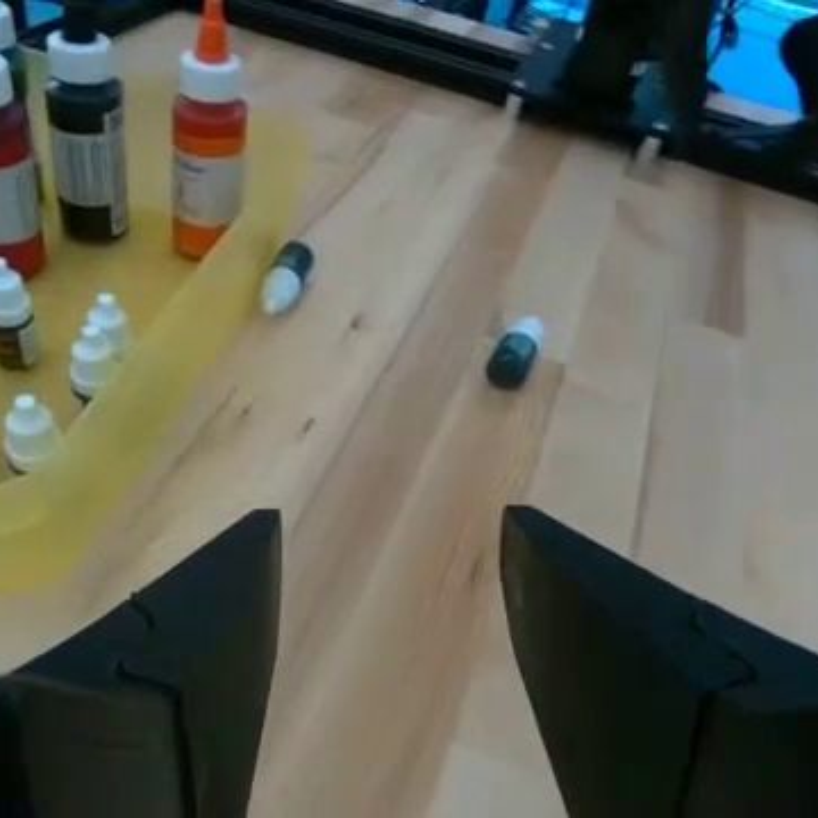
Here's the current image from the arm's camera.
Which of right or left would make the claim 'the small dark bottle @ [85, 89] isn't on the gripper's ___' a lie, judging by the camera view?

left

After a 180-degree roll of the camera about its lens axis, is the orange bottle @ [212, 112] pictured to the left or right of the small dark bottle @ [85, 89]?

left

